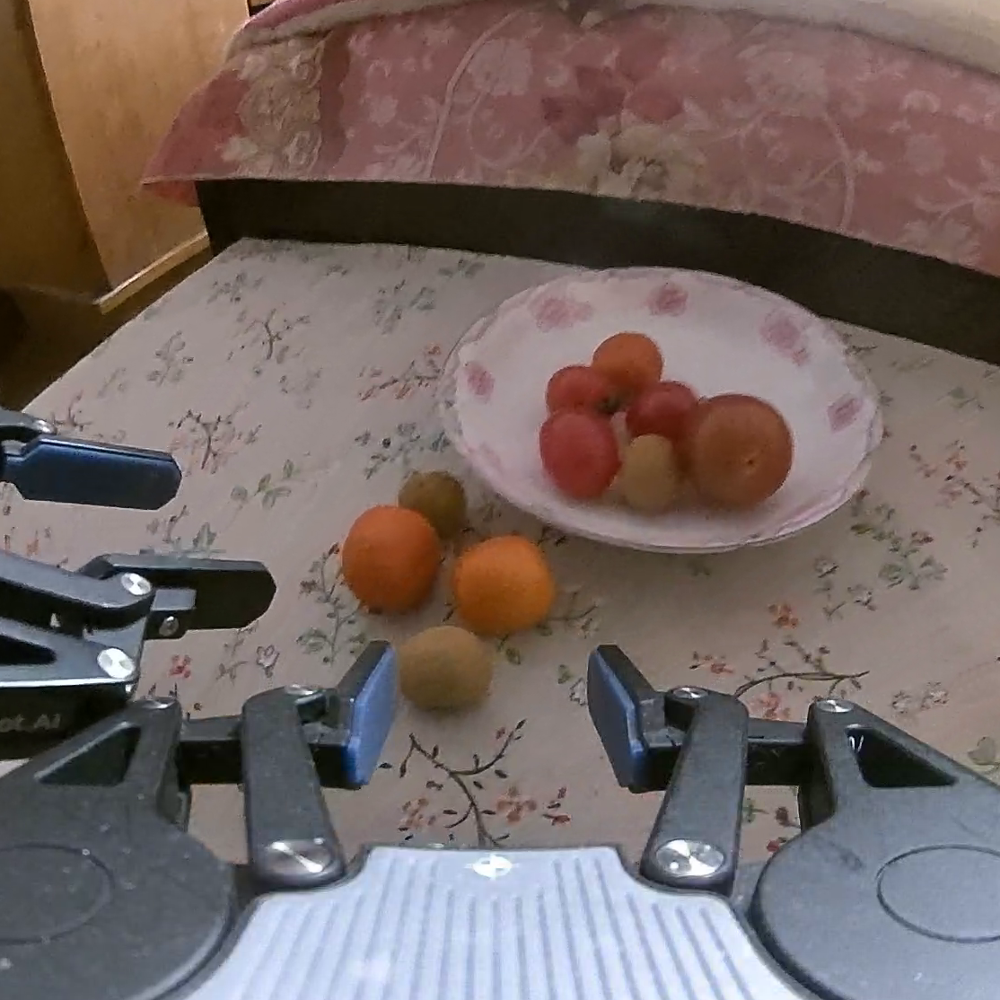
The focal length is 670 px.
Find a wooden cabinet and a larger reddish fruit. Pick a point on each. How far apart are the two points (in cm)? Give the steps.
Wooden cabinet: pixel (100, 88), depth ≈ 60.8 cm
Larger reddish fruit: pixel (743, 449), depth ≈ 22.1 cm
Offset in the image plane ≈ 76.0 cm
Depth offset = 60.8 - 22.1 = 38.7 cm
Distance = √(offset in the image plane² + depth offset²) = √(76.0² + 38.7²) = 85.3 cm
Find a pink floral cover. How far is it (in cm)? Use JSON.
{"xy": [710, 97], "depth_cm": 29.6}
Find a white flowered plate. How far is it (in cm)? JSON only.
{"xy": [782, 330], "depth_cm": 29.3}
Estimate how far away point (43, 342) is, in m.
0.951
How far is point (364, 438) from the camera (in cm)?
30.3
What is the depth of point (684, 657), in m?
0.212
